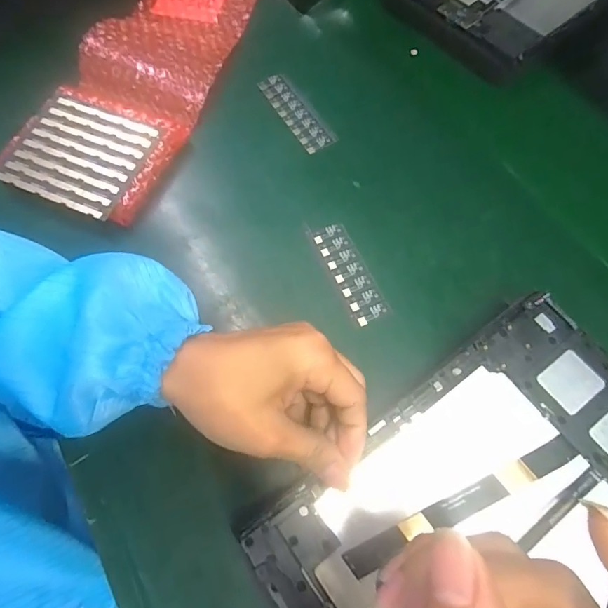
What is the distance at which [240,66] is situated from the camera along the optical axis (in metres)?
0.402

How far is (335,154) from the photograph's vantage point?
0.363m

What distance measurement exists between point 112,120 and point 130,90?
4.4 cm

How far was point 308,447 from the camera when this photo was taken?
0.774 ft

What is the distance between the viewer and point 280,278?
1.065 feet

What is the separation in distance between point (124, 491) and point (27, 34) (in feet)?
1.434

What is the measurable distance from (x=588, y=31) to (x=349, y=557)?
0.472 meters

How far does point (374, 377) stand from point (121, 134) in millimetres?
278

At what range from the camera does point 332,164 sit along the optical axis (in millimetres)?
359

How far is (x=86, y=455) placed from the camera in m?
0.279

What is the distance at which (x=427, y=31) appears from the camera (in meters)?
0.405

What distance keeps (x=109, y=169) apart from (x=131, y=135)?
0.120ft

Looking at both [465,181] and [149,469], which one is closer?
[149,469]

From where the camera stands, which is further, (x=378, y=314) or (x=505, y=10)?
(x=505, y=10)

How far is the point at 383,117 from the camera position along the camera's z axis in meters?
0.376

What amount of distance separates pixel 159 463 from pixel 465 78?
1.311 feet

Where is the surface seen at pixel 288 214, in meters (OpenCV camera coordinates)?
(-0.013, -0.072, 0.344)

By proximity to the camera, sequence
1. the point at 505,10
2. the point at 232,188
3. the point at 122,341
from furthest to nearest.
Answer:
the point at 505,10, the point at 232,188, the point at 122,341

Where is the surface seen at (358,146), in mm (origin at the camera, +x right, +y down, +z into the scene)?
(46, -135, 368)

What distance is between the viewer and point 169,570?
262 millimetres

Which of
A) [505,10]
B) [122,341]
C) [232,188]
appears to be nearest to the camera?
[122,341]

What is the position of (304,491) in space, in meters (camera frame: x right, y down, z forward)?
(0.000, 0.104, 0.251)

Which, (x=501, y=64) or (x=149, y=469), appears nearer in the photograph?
(x=149, y=469)
